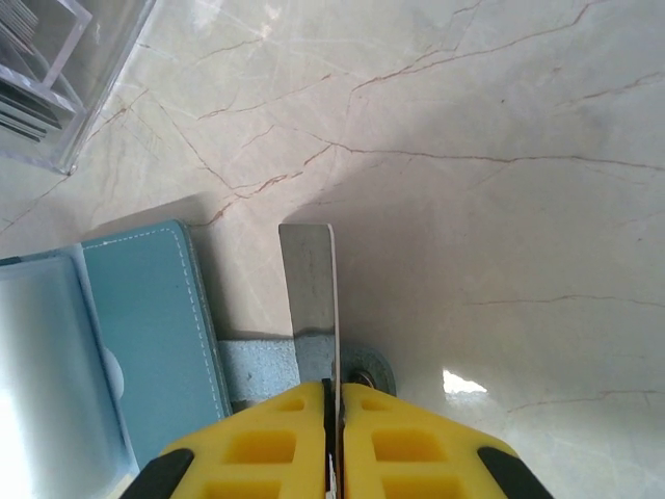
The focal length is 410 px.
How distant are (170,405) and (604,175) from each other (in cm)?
14.6

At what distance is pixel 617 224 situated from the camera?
8.5cm

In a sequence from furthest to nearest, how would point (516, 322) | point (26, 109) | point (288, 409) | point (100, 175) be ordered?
1. point (100, 175)
2. point (26, 109)
3. point (516, 322)
4. point (288, 409)

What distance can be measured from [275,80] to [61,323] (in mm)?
114

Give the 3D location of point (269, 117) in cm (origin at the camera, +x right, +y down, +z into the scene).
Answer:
(-1.7, -3.8, 11.8)

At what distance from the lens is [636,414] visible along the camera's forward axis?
90 millimetres

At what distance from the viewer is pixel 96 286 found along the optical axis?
14.9cm

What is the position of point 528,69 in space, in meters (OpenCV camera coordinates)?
(0.043, -0.039, 0.087)

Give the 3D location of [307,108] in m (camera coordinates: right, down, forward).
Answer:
(-0.006, -0.039, 0.112)

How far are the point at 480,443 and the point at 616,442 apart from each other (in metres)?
0.054

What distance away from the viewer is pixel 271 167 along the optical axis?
0.395 feet

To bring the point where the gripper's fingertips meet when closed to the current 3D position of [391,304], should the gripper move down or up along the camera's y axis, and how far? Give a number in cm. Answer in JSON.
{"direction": "up", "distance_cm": 2.1}

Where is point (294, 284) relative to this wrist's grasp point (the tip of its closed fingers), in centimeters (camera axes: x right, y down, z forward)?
(-1.2, -2.5, 3.2)

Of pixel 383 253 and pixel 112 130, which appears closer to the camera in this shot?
pixel 383 253

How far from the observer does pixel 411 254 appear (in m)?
0.106

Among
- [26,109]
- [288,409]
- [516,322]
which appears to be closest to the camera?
[288,409]

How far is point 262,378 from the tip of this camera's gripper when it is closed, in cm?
4.9

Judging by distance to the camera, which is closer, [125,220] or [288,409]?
[288,409]

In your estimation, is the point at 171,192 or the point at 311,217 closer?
the point at 311,217

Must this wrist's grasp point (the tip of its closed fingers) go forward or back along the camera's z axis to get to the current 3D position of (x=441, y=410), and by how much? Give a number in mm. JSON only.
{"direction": "forward", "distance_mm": 18}

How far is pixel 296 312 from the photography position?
0.126 m

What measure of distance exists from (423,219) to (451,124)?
0.078 ft

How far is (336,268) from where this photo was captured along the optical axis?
4.58 inches

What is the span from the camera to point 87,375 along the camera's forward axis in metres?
0.150

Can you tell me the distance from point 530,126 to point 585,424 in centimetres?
7.0

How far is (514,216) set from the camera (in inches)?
3.68

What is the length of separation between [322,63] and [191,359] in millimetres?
100
